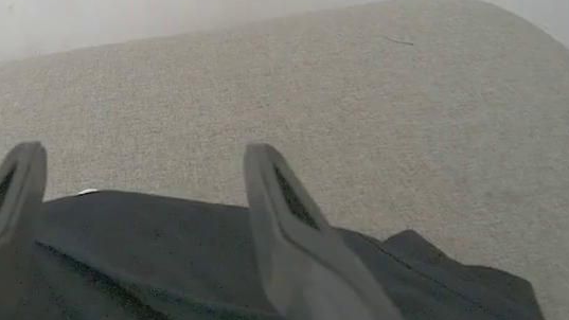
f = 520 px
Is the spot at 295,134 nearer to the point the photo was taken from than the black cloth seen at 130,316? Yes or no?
No.
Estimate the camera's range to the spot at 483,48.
429 mm.
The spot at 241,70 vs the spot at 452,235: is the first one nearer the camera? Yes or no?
No.
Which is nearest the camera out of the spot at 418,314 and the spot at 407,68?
The spot at 418,314.
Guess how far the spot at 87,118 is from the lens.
340 mm.
